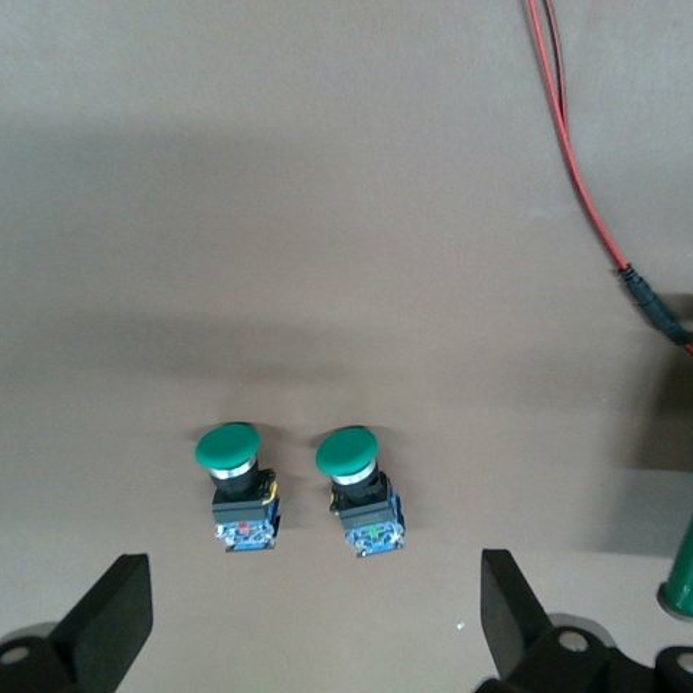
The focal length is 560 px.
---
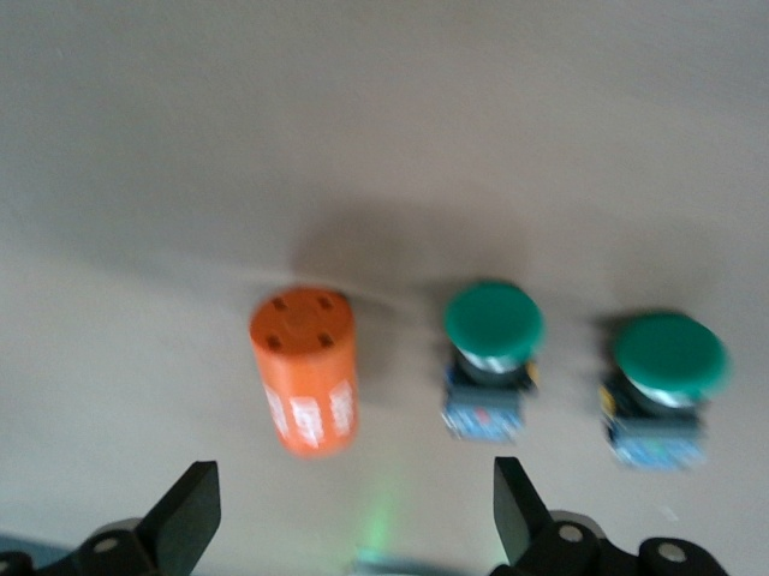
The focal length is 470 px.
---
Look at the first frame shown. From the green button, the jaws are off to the right as seen in the photo.
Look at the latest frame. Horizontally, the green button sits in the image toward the right.
